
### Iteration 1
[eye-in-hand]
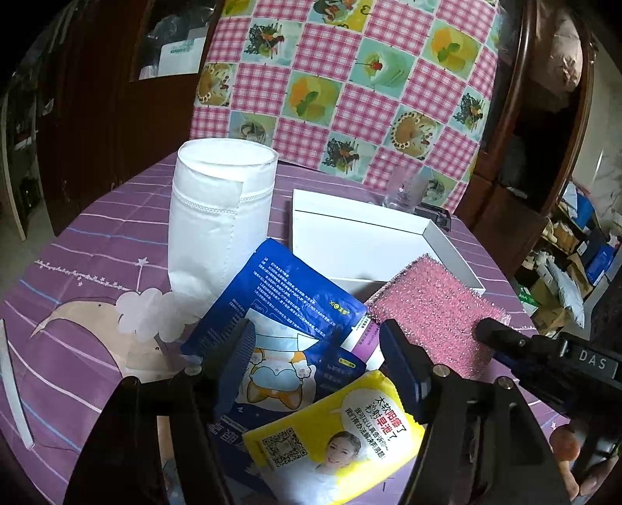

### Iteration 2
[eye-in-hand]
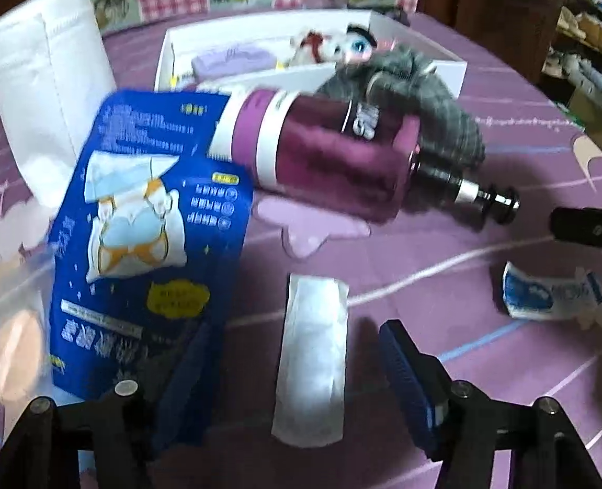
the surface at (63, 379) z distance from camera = 11 cm.
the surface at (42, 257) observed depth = 15 cm.
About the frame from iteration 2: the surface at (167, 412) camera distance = 7 cm.
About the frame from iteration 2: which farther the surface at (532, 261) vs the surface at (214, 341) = The surface at (532, 261).
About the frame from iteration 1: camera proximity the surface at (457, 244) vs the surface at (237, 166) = The surface at (237, 166).
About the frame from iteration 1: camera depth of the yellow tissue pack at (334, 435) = 11 cm.
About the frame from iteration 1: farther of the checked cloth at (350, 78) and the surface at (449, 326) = The checked cloth at (350, 78).
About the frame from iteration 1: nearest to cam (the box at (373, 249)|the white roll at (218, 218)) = The white roll.
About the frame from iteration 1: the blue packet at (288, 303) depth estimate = 17 cm.
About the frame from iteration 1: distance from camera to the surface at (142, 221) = 28 cm.
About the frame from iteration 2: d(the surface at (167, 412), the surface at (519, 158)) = 28 cm.
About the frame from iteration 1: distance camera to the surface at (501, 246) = 67 cm.
